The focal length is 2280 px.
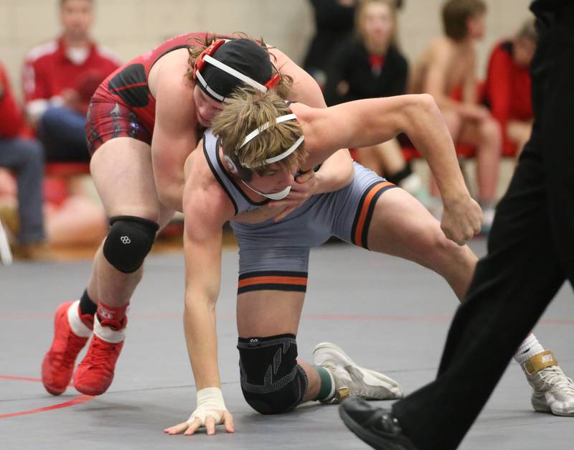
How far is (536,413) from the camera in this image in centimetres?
582

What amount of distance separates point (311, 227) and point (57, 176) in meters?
9.31

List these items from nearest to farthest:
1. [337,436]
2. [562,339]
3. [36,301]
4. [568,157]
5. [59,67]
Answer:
1. [568,157]
2. [337,436]
3. [562,339]
4. [36,301]
5. [59,67]

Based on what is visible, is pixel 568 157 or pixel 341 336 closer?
pixel 568 157

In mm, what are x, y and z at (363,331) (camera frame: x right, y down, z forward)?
(288, 401, 8594)

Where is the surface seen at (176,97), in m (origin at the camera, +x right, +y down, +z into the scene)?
(-0.29, -0.34, 6.05)

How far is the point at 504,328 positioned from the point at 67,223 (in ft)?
37.4

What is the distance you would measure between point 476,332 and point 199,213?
1.20 meters

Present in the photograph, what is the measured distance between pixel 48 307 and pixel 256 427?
15.2ft

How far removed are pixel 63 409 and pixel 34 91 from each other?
902 cm

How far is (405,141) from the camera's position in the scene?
51.9 ft

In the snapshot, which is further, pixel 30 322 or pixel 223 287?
pixel 223 287

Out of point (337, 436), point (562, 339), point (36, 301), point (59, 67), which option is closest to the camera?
point (337, 436)

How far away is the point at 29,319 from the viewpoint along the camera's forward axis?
31.0 ft

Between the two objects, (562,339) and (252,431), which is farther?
(562,339)

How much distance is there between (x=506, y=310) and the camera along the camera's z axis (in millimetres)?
4320

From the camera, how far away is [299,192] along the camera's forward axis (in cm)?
562

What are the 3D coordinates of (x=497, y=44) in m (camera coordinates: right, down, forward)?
(1.54, -1.32, 16.64)

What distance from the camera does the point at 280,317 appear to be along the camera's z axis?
239 inches

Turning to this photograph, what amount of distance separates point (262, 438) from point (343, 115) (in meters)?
0.81

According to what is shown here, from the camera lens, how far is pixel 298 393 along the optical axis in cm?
602

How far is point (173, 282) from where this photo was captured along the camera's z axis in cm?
1189

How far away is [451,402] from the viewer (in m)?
4.37
